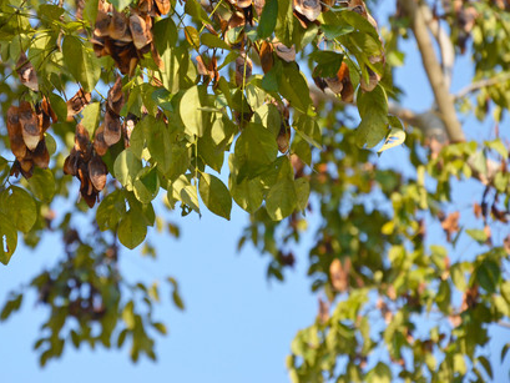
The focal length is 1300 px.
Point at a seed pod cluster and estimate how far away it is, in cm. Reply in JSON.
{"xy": [130, 29], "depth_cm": 136.0}
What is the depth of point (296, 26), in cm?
140.6
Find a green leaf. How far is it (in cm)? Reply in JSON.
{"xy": [372, 117], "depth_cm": 148.3}
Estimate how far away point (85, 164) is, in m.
1.562
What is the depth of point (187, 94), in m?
1.407
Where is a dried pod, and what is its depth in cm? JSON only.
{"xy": [15, 134], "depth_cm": 153.6}
